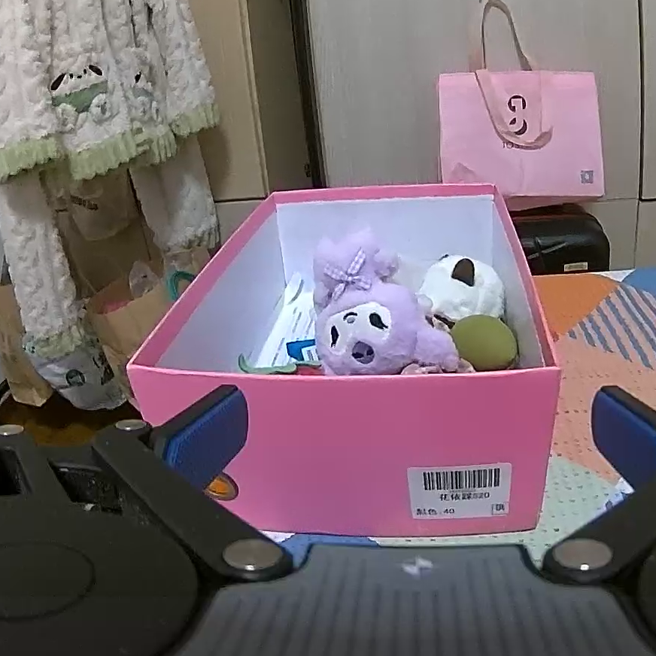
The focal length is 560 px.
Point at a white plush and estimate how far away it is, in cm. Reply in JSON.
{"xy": [464, 286], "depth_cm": 40.2}
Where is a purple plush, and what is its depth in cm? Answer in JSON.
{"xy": [366, 335], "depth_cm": 34.1}
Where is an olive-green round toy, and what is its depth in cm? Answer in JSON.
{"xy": [484, 344], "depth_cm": 36.4}
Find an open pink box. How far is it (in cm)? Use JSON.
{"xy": [344, 436], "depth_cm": 24.2}
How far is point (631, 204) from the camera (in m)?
1.212
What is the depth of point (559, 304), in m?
0.506
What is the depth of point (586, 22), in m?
1.054
